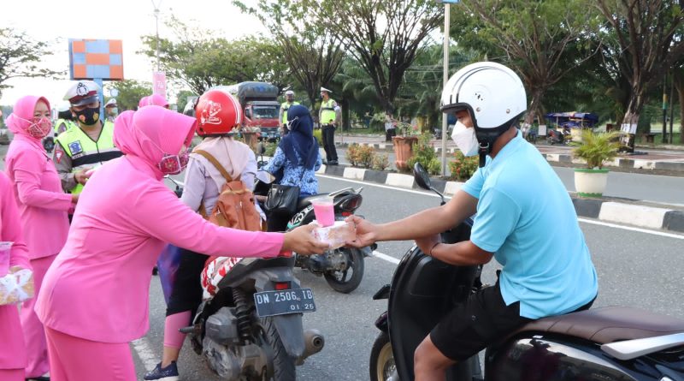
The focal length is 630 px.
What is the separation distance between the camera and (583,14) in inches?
701

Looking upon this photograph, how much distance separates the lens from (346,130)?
44844 mm

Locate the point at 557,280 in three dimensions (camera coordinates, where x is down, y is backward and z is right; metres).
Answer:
(0.30, -2.11, 0.73)

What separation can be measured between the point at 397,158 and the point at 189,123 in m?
11.0

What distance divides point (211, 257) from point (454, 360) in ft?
5.22

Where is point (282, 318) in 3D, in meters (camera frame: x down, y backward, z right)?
(0.61, -2.96, -0.28)

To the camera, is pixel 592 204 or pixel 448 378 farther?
pixel 592 204

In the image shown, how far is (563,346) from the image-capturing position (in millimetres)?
2000

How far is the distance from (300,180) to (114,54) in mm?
28178

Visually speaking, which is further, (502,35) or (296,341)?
(502,35)

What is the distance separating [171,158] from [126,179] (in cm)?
22

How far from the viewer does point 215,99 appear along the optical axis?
3535 mm

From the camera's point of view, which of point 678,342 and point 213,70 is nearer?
point 678,342

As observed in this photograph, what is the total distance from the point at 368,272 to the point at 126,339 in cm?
378

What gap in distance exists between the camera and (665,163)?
48.0ft

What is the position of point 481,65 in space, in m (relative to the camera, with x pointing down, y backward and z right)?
(-0.46, -2.32, 0.52)

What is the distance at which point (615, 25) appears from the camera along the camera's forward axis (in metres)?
16.2

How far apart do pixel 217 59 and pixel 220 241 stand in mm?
37396

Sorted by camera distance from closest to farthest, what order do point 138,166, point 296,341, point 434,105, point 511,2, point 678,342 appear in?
1. point 678,342
2. point 138,166
3. point 296,341
4. point 511,2
5. point 434,105

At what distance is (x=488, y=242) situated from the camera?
2.12 meters

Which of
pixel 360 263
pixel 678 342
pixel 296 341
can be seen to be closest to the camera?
pixel 678 342

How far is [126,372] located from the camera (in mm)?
2281

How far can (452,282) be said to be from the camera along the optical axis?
262cm
